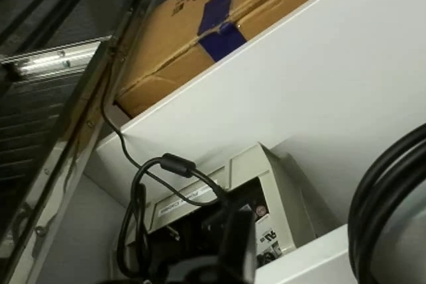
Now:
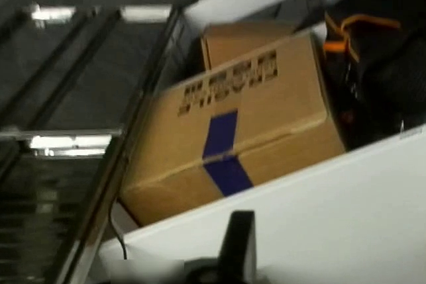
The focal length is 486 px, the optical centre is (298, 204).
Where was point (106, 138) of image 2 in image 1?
[95, 45]
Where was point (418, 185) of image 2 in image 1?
out of view
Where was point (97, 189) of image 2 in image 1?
[84, 89]
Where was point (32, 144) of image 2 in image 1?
[19, 66]
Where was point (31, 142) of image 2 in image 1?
[18, 63]
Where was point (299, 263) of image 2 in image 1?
[327, 134]
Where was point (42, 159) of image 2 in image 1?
[33, 81]
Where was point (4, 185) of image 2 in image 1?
out of view
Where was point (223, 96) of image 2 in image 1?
out of view
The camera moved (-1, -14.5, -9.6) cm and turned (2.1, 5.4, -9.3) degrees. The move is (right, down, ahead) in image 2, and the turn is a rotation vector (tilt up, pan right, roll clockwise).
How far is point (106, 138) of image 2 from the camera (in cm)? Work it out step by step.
In image 1: (95, 45)
Lens distortion: small
Corrected for the turn = (95, 45) rotated by (-2.1, -5.4, 9.3) degrees = (70, 23)
Parallax in y = 23 - 138 = -115 px
Pixels from centre = 23 - 204 = -181 px
Depth = (focal length × move down - pixels from centre × move ahead) / parallax = (486 × (-14.5) - (-181) × (-9.6)) / (-115) = (-7047 - 1737.6) / (-115) = -8784.6 / (-115) = 76.4 cm
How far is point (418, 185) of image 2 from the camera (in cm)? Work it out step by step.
In image 1: out of view, so can't triangulate
Depth ≈ 61.3 cm
